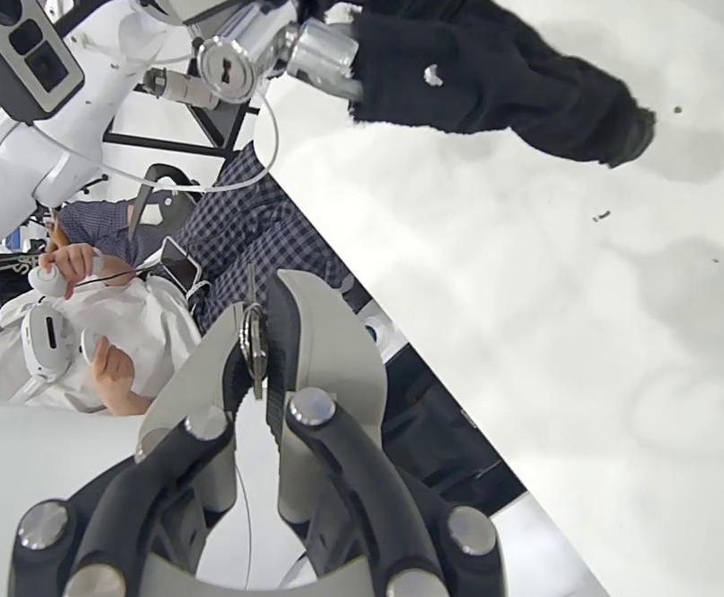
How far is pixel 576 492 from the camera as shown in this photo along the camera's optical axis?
0.393m

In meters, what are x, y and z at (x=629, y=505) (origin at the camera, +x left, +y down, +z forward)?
(-0.210, 0.164, 0.366)

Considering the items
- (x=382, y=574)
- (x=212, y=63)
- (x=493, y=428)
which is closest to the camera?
(x=382, y=574)

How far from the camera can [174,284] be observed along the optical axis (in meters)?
0.914

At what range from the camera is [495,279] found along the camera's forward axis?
43.0 centimetres

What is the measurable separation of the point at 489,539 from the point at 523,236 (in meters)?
0.372

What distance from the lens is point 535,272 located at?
1.334ft

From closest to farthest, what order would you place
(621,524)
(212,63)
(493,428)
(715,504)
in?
(212,63) < (715,504) < (621,524) < (493,428)

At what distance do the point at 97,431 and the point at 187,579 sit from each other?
357mm

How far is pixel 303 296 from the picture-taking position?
0.111 meters

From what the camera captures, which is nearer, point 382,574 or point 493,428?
point 382,574

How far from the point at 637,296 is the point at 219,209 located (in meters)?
0.740

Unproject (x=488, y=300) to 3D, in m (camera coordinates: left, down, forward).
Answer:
(-0.117, 0.002, 0.437)

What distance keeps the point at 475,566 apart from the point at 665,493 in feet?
1.202

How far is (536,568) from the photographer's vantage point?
709 mm

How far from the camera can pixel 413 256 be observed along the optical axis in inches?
19.24

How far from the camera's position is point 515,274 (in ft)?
1.373

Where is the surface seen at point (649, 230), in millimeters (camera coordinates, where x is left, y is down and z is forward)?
(-210, -49, 350)

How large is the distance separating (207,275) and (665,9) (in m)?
0.825

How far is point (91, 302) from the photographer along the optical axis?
828mm

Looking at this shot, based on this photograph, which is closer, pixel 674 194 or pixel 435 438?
pixel 674 194

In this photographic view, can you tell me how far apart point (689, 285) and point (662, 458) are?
0.130m

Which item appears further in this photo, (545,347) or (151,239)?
(151,239)
